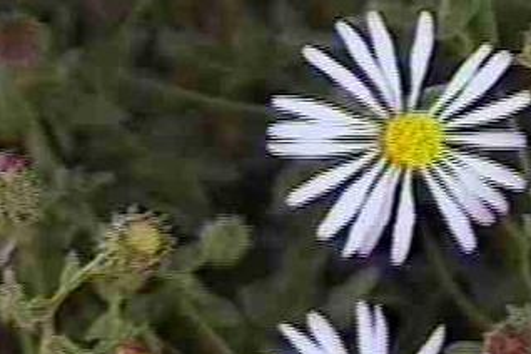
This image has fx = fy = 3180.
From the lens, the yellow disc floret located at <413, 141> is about 369 millimeters away.
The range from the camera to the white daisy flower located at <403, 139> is 370 millimeters.
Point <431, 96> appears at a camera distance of 369 millimeters.
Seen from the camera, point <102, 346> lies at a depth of 342 millimeters.
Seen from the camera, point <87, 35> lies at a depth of 386 millimeters.
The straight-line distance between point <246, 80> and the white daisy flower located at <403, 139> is 24 millimeters.
